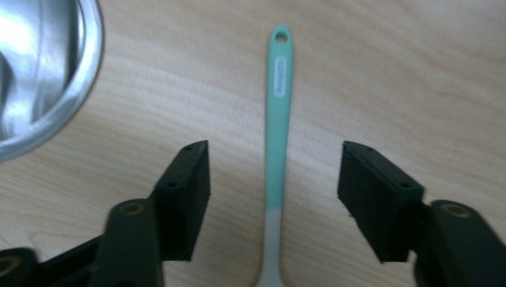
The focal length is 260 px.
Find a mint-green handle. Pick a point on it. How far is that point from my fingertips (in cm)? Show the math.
Where the fingertips would meet: at (273, 158), depth ~ 11.2 cm
Mint-green handle: at (279, 61), depth ~ 15.6 cm
Ahead = object depth - fingertip depth = 15.6 - 11.2 = 4.4 cm
Right of the fingertips ~ 0.8 cm
Down from the fingertips ~ -5.5 cm
Total distance = sqrt(ahead**2 + right**2 + down**2) = sqrt(4.4**2 + 0.8**2 + (-5.5)**2) = 7.1 cm
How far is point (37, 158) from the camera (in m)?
0.152
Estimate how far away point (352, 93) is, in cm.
16.0
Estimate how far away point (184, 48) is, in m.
0.159
